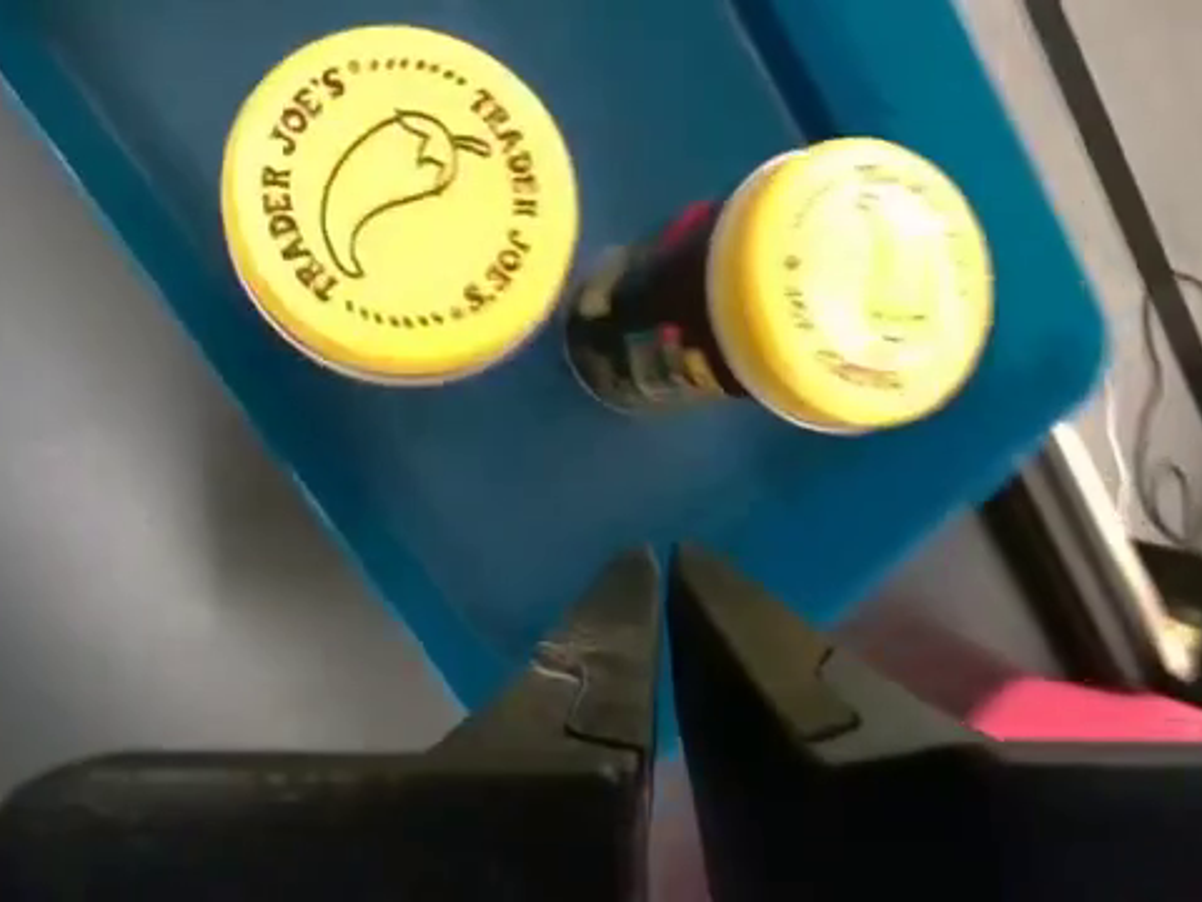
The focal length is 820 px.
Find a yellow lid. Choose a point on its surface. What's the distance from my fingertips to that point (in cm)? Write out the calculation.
Where the fingertips would meet: at (680, 588), depth ~ 10.9 cm
Yellow lid: at (394, 179), depth ~ 11.6 cm
Ahead = object depth - fingertip depth = 11.6 - 10.9 = 0.7 cm
Right of the fingertips ~ -4.0 cm
Down from the fingertips ~ -5.7 cm
Straight-line distance = sqrt(ahead**2 + right**2 + down**2) = sqrt(0.7**2 + (-4.0)**2 + (-5.7)**2) = 7.0 cm
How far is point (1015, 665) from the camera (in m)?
0.296
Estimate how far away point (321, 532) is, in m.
0.221
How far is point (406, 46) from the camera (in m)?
0.117
